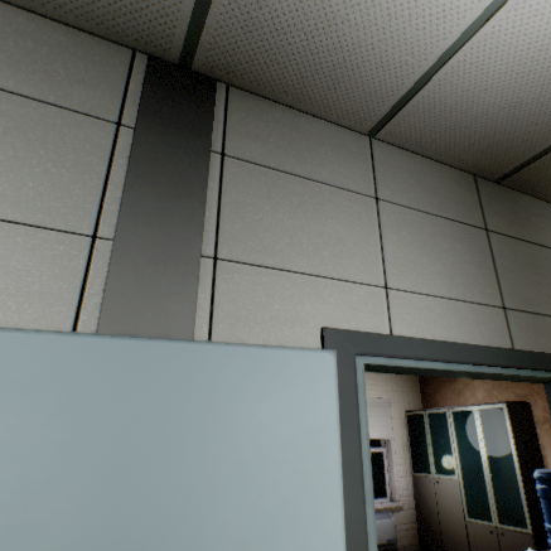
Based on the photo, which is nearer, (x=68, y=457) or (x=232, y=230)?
(x=68, y=457)

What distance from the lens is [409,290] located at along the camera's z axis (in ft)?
6.27

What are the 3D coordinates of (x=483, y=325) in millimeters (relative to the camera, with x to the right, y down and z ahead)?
(1089, 261, 2042)

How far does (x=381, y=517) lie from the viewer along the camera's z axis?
6.67 meters

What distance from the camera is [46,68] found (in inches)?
60.6

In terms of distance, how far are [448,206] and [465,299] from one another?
566 mm

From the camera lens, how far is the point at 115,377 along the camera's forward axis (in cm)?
114

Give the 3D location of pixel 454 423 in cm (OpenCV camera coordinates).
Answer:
(291, 238, 642)

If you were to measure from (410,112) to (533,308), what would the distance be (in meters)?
1.34

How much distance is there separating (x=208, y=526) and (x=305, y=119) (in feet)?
5.75

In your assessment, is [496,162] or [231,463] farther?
[496,162]

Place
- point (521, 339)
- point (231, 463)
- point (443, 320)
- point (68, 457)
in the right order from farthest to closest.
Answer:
point (521, 339) → point (443, 320) → point (231, 463) → point (68, 457)

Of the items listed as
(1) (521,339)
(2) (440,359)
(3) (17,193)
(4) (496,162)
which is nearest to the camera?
(3) (17,193)

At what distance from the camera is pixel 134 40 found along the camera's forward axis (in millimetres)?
1671

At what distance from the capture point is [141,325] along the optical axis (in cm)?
135

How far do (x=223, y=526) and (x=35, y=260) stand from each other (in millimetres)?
957

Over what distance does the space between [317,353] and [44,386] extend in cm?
77

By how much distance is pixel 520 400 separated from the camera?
19.7 ft

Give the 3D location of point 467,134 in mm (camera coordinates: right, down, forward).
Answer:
(1051, -773, 2111)

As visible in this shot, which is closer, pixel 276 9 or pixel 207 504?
pixel 207 504

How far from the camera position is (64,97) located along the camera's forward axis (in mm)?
1532

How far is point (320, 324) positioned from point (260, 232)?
45 centimetres

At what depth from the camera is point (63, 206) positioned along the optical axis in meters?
1.40
